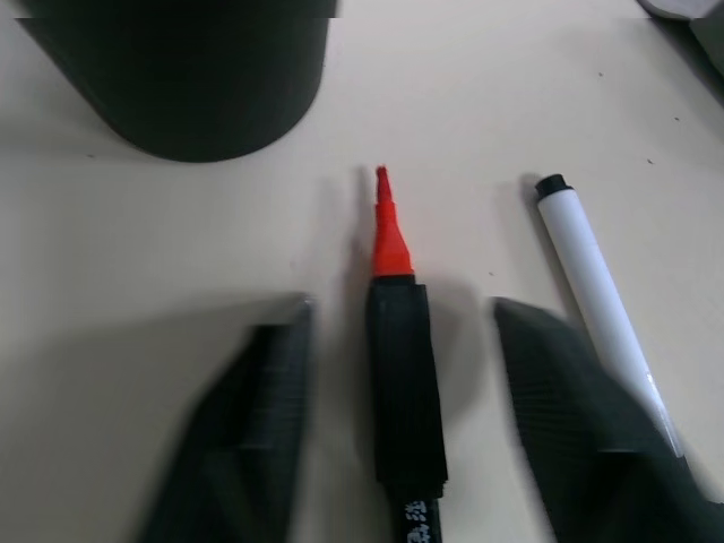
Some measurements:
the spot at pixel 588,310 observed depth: 11.1 cm.
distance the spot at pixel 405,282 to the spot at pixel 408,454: 3.7 cm.
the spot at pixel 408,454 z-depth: 9.0 cm.
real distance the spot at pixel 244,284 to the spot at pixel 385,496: 5.7 cm.
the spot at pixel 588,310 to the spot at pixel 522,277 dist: 1.8 cm.
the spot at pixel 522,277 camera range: 11.8 cm.
